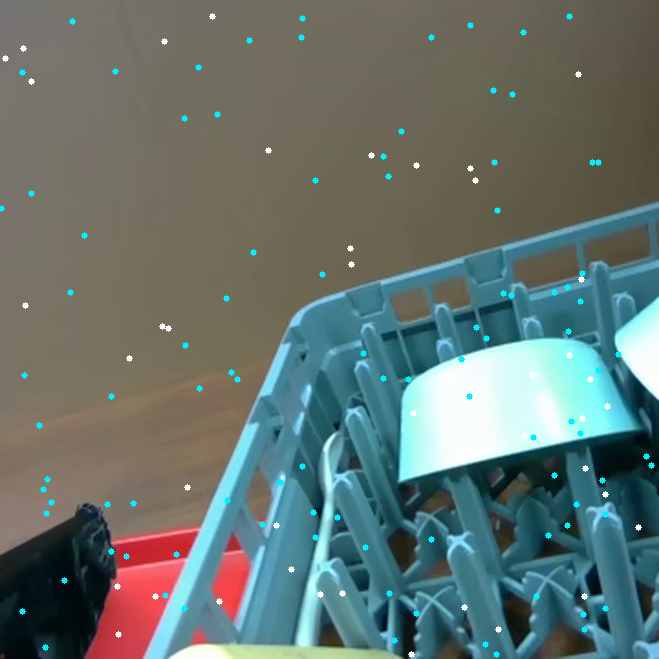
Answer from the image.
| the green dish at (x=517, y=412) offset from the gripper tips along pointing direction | 5.6 inches |
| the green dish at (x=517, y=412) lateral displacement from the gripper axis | right 2.0 inches |
